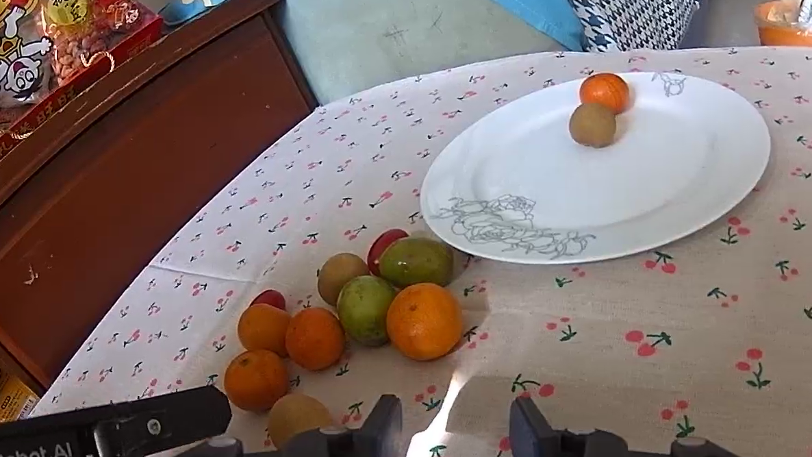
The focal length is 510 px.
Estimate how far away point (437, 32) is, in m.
0.450
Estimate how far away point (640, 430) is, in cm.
15.8
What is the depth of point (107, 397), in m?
0.287
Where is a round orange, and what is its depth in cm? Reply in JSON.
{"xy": [315, 333], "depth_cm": 22.9}
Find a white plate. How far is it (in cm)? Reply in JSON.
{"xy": [513, 190], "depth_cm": 28.3}
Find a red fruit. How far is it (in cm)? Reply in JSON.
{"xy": [372, 255], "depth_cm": 26.8}
